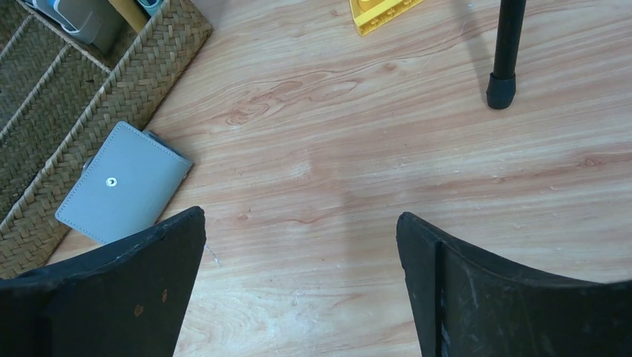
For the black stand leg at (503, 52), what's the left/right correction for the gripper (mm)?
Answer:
Right: 129mm.
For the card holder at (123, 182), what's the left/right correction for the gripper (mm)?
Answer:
Left: 165mm.
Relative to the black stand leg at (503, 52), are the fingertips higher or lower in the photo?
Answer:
Lower.
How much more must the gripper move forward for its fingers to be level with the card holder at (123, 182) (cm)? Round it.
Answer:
10cm.
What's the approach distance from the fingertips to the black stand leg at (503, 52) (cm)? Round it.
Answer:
11cm.
